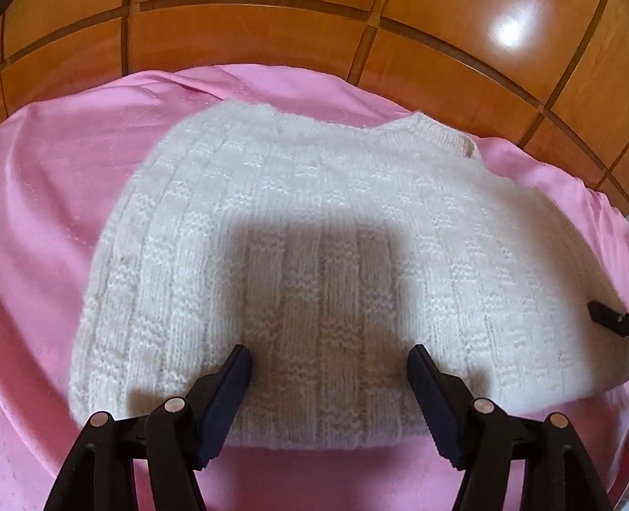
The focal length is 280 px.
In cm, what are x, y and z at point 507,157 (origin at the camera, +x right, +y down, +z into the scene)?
(32.6, -17.7, 37.9)

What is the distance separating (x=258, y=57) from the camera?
0.33 meters

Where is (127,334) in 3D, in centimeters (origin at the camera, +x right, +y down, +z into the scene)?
(-7.9, 3.1, 9.6)

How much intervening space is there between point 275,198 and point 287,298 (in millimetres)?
60

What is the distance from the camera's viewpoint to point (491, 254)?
0.16 metres

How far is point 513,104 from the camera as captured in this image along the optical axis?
34.7 centimetres

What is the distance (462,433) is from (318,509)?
0.08 meters

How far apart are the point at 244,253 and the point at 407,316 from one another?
0.267 feet

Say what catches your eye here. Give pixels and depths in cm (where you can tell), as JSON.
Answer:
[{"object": "white knitted sweater", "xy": [328, 231], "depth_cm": 14.4}, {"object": "pink sheet", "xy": [31, 249]}]

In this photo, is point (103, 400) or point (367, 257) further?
point (367, 257)

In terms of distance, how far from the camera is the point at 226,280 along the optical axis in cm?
12.1

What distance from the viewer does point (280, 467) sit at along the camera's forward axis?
0.10 meters

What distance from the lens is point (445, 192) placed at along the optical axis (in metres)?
0.19

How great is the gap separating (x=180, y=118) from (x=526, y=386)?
1.149 ft

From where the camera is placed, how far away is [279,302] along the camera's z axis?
0.394 ft

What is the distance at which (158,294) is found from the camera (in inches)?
4.31

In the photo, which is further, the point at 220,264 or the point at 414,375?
the point at 220,264

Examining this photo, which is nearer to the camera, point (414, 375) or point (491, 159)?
point (414, 375)
